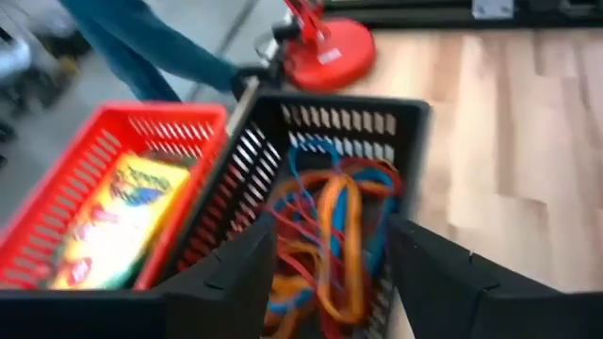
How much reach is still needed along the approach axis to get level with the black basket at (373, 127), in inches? 3.3 inches ahead.
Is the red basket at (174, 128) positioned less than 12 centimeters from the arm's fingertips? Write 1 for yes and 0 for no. 0
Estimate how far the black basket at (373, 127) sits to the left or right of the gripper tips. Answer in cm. Estimate: 3.1 centimeters right.
